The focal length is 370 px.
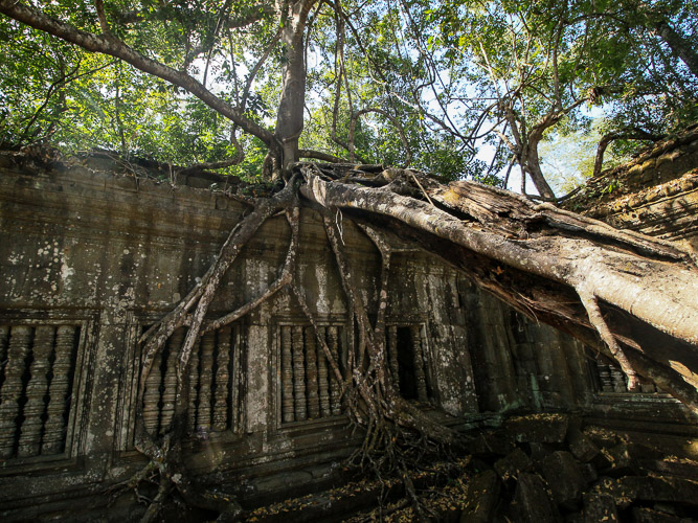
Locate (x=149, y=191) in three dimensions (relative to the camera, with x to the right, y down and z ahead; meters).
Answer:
(-1.85, -0.65, 3.46)

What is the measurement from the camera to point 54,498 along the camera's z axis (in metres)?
2.67

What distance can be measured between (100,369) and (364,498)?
98.5 inches

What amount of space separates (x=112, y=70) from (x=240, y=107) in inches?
184

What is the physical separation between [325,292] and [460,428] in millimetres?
2503

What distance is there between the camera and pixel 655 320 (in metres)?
1.29

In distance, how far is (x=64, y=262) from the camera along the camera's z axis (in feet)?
10.4

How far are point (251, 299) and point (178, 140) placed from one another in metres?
4.88

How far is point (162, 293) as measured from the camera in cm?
349

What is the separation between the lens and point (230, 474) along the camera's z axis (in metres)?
3.25

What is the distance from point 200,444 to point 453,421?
3.06 m

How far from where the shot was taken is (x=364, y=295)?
4.68 m

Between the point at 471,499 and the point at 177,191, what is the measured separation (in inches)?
150

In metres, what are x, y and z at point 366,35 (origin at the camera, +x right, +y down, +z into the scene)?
(0.34, -4.23, 6.96)

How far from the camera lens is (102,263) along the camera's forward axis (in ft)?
10.9

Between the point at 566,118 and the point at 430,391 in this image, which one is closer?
the point at 430,391

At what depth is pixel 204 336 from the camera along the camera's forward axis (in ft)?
11.9

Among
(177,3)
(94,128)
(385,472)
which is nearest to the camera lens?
(385,472)

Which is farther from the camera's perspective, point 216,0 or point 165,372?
point 216,0

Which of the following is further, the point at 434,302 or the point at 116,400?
the point at 434,302

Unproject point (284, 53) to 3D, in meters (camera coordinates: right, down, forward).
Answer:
(-1.01, -3.23, 5.80)

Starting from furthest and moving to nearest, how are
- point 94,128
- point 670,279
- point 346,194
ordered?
point 94,128, point 346,194, point 670,279

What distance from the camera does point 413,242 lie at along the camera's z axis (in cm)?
268
